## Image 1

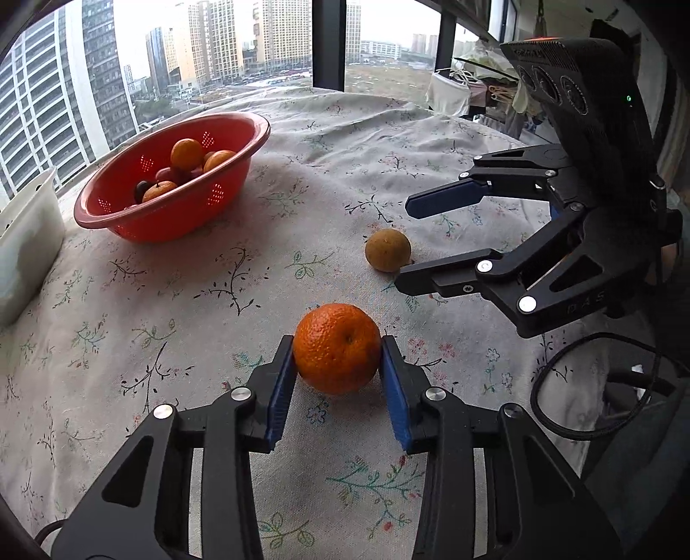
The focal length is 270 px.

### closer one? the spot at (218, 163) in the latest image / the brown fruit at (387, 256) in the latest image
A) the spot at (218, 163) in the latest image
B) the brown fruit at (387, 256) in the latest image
B) the brown fruit at (387, 256) in the latest image

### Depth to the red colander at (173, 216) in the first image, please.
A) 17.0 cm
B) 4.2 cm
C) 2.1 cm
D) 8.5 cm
A) 17.0 cm

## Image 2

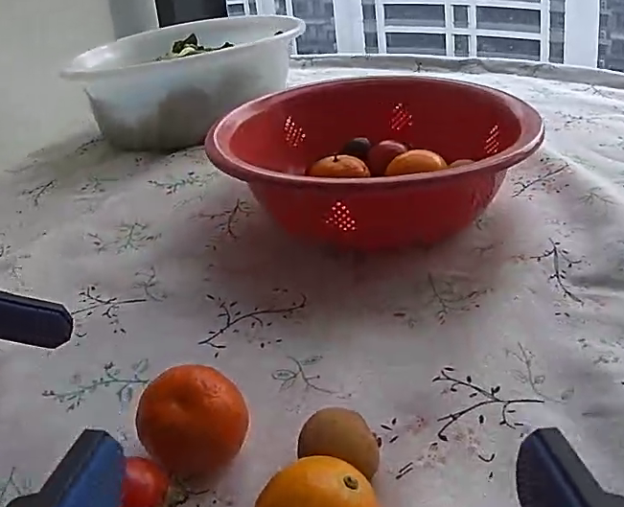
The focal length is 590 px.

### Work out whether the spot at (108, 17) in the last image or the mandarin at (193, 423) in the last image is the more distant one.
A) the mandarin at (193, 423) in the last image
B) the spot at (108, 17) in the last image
B) the spot at (108, 17) in the last image

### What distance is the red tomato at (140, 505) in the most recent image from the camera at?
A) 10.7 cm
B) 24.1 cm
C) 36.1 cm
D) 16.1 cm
D) 16.1 cm

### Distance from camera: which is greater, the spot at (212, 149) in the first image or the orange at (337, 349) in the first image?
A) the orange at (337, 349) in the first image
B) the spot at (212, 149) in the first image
B) the spot at (212, 149) in the first image

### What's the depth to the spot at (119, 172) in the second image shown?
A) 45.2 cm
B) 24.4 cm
A) 45.2 cm

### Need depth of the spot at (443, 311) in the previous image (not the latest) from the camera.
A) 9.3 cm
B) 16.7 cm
B) 16.7 cm

